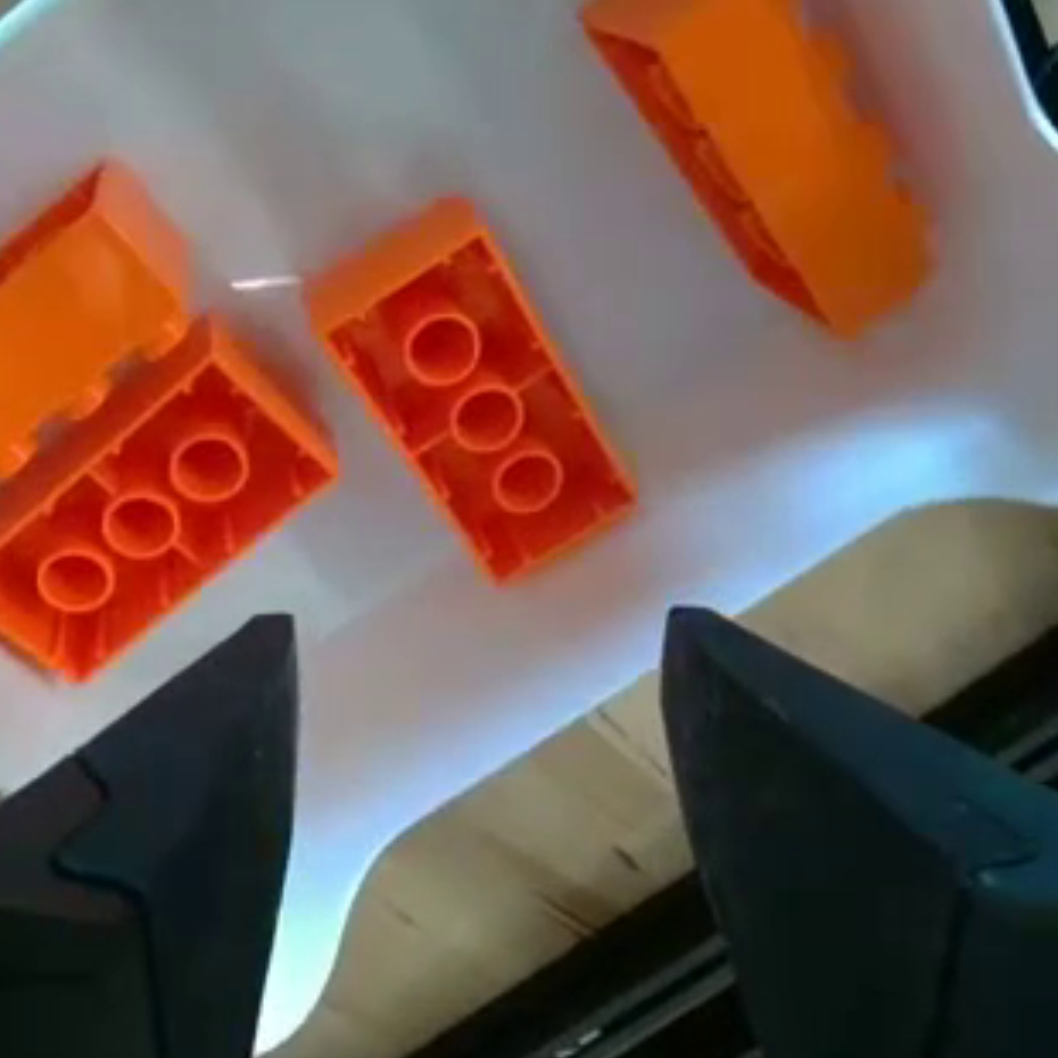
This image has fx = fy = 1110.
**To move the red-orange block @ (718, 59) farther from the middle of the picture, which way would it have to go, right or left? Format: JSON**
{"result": "right"}

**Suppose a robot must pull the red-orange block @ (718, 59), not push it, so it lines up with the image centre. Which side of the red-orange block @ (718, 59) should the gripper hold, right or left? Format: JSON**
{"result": "left"}

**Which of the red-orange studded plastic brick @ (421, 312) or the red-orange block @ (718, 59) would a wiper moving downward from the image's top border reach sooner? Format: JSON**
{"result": "the red-orange block"}

